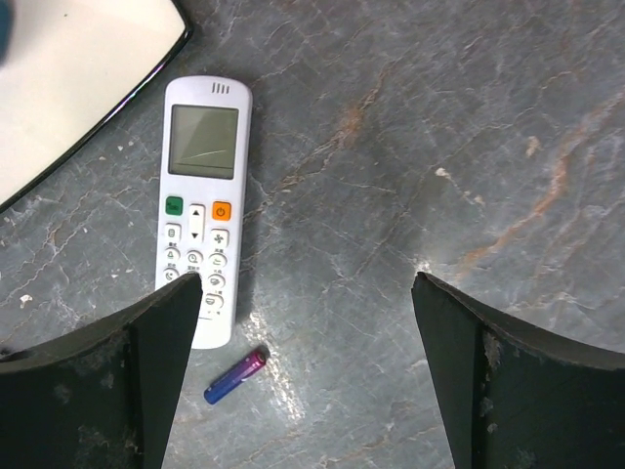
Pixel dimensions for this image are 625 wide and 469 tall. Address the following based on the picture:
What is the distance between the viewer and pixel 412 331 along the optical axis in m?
0.218

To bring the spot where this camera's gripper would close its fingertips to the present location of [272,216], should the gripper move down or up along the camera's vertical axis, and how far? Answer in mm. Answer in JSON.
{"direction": "up", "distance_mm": 29}

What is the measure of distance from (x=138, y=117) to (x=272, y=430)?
0.204 meters

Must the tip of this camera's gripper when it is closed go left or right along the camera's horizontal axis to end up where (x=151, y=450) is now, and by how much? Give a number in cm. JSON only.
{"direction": "left", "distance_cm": 4.2}

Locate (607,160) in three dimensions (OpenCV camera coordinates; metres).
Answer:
(0.155, -0.039, 0.197)

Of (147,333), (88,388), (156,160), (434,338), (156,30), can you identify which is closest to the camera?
(88,388)

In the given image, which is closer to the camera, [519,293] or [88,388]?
[88,388]

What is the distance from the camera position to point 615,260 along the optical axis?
0.662ft

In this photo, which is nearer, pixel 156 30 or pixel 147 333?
pixel 147 333

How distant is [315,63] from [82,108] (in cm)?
13.0

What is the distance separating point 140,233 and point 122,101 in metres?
0.075

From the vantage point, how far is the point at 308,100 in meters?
0.209

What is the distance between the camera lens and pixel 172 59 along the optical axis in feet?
0.639

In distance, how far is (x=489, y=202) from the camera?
0.674 feet

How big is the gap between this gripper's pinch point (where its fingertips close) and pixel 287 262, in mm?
73

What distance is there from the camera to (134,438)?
9.4cm

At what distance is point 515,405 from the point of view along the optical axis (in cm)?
7.8

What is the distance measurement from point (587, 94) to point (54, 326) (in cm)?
33.7

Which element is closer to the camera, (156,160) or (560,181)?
(560,181)

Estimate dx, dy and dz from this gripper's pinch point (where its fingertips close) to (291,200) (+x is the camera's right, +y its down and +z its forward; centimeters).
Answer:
(-0.9, -3.8, 6.7)

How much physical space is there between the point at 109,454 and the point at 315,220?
15.2cm

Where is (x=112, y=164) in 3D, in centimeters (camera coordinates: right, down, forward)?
(-11.8, -4.2, 22.5)

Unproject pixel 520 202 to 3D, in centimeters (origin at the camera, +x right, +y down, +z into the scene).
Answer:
(11.3, -1.7, 20.4)

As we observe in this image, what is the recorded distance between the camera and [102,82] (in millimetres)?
204

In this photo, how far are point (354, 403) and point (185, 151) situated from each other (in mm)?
172

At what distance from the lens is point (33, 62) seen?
0.694 feet

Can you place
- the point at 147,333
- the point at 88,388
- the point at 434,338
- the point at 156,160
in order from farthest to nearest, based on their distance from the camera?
1. the point at 156,160
2. the point at 434,338
3. the point at 147,333
4. the point at 88,388
